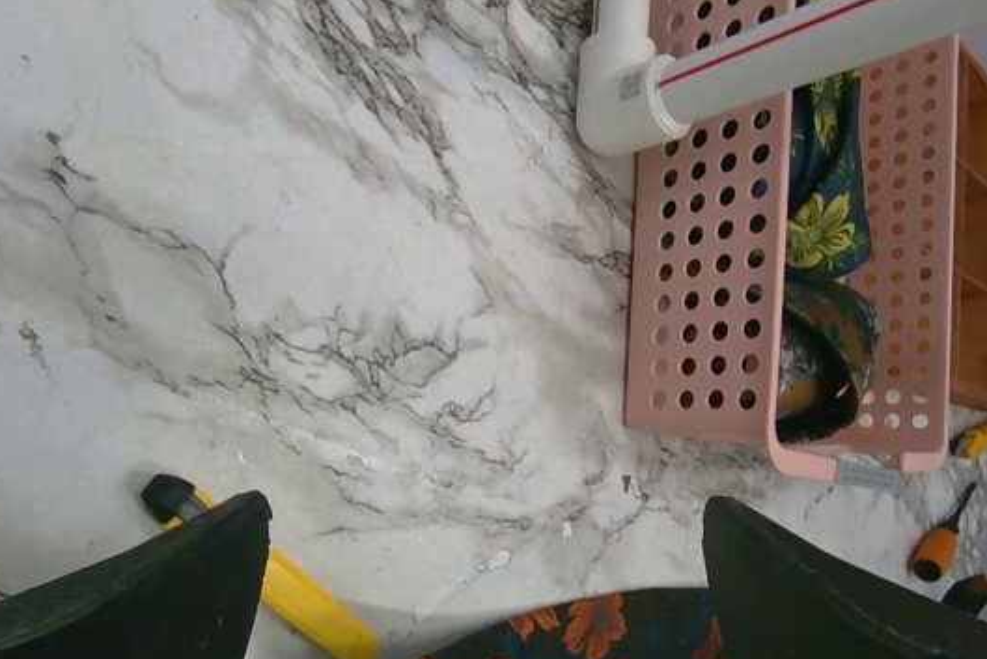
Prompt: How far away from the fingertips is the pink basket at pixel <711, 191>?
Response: 23.1 cm

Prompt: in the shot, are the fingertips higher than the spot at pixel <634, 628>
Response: yes

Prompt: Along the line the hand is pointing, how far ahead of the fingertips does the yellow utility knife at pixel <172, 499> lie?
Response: 3.4 cm

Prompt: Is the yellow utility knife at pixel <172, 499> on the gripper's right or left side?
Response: left

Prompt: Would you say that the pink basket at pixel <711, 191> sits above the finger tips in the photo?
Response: yes

